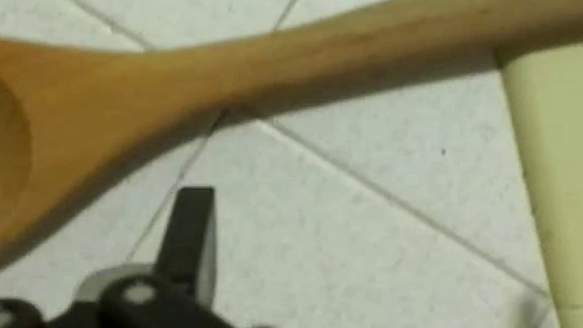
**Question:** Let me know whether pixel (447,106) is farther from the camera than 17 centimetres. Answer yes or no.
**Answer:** yes

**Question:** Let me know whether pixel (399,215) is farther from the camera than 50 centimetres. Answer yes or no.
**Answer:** no

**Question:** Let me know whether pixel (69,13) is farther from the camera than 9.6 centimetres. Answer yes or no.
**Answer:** yes

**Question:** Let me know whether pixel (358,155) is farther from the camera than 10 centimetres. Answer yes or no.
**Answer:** yes

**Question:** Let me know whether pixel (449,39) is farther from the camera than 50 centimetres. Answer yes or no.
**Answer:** no

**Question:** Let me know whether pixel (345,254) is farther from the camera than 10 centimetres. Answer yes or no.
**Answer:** yes

